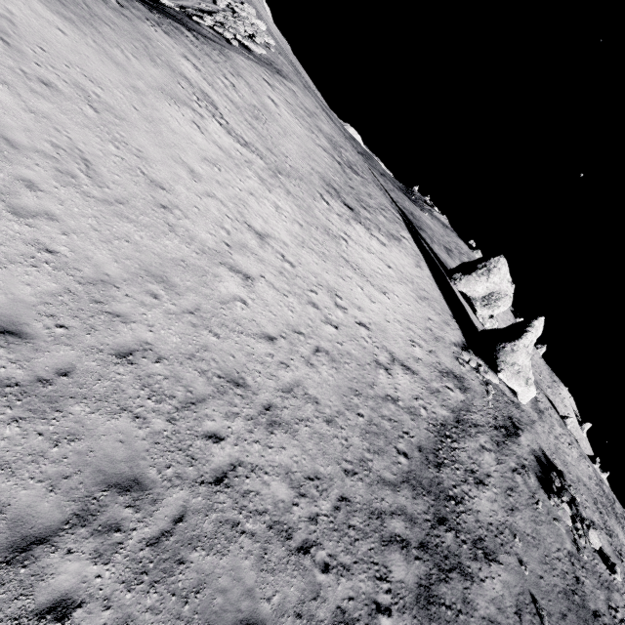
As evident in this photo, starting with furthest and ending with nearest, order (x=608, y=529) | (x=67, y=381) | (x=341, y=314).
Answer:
1. (x=608, y=529)
2. (x=341, y=314)
3. (x=67, y=381)

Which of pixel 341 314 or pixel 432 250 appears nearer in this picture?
pixel 341 314

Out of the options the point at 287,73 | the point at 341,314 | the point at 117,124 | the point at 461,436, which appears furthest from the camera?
the point at 287,73

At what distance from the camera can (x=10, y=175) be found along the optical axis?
780 centimetres

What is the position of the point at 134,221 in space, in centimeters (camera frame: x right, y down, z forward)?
(-577, -296, 1012)

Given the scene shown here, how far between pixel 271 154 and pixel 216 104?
4.02 meters

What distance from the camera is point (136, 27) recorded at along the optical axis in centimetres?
1481

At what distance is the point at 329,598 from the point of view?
8672 mm

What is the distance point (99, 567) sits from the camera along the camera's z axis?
569 cm

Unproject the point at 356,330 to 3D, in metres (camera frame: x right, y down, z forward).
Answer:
(2.50, 1.02, 17.61)

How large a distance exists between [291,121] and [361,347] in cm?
1947

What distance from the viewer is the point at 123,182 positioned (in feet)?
34.3

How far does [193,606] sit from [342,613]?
180 inches

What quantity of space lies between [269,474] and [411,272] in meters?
23.7

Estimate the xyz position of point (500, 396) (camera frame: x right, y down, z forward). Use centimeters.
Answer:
(1581, 710, 2628)

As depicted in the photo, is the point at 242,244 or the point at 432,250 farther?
the point at 432,250

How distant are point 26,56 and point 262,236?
31.0 ft

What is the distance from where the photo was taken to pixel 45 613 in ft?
16.3

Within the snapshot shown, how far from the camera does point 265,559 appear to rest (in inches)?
316

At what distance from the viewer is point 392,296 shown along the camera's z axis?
2319 centimetres

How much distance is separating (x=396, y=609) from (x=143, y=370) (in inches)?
422

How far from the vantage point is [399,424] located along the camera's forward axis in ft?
51.5

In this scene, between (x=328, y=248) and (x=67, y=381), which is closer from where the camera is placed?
(x=67, y=381)
